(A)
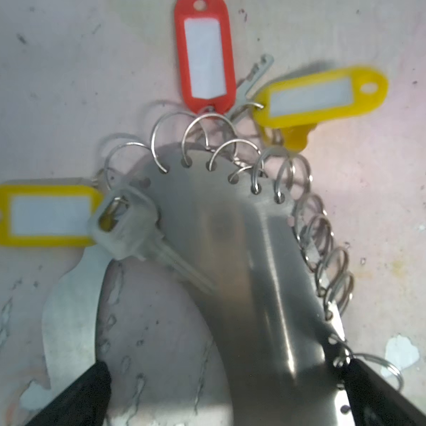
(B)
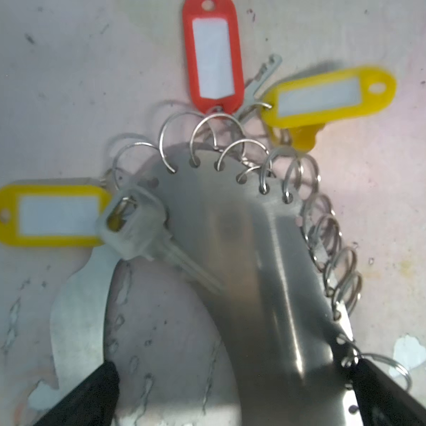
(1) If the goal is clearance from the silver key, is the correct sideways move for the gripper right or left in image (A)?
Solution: Right.
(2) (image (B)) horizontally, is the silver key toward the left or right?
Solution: Left.
